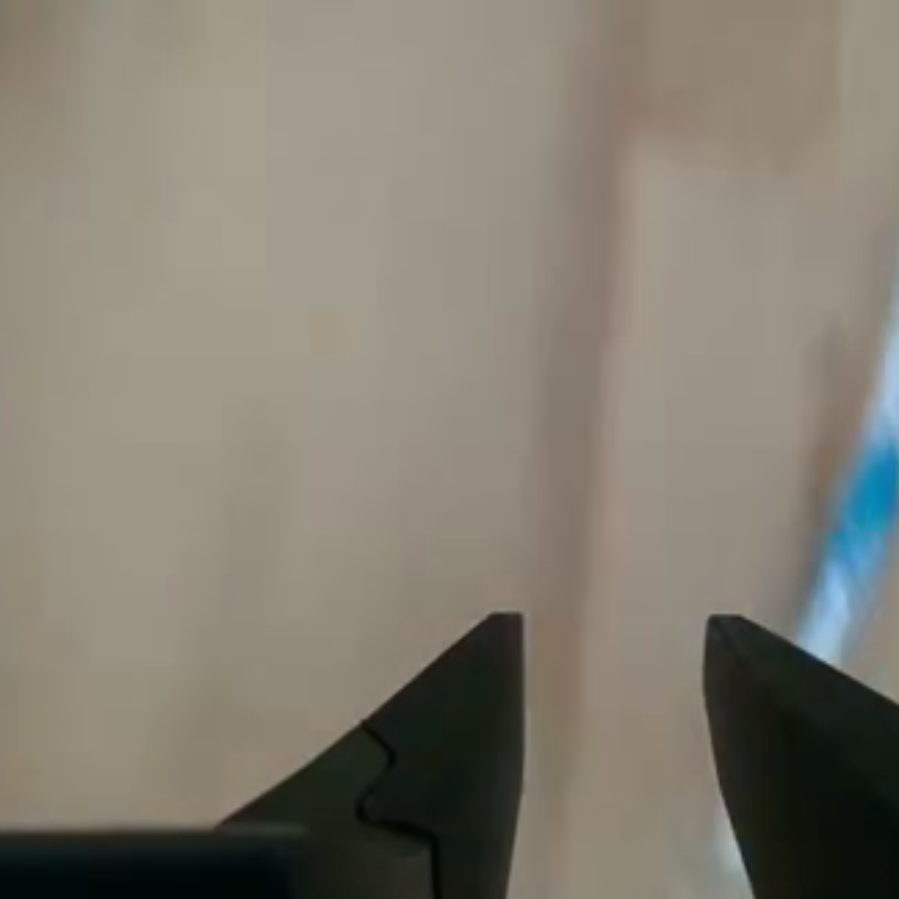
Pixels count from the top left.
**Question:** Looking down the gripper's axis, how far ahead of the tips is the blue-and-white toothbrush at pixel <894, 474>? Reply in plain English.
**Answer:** Along the gripper's pointing direction, the blue-and-white toothbrush at pixel <894, 474> lies ahead of the fingertips by 8.7 centimetres.

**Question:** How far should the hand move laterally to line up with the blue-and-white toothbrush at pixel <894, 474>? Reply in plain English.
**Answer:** With respect to the gripper tips, the lateral displacement of the blue-and-white toothbrush at pixel <894, 474> is 6.6 centimetres to the right.

